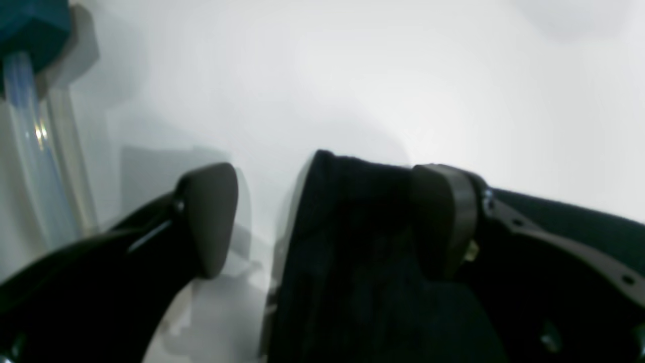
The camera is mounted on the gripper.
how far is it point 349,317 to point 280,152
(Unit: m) Straight line: 0.082 meters.
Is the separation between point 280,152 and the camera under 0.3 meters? yes
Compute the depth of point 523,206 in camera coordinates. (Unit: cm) It's about 11.9 centimeters away.
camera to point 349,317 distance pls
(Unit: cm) I'd say 12.6 centimeters.
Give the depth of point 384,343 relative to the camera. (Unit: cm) Its depth is about 12.6 centimeters.
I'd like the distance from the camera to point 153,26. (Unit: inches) It's roughly 4.7 inches from the lens.
